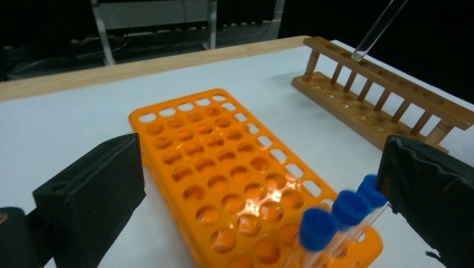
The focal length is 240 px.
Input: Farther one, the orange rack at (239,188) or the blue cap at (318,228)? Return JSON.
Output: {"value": "orange rack"}
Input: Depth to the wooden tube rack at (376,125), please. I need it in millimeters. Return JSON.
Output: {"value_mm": 351}
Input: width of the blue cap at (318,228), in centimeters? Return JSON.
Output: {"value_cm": 1.5}
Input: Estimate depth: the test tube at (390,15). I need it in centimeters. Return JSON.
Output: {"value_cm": 27.1}
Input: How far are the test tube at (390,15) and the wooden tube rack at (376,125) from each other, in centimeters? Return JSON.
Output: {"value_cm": 14.8}
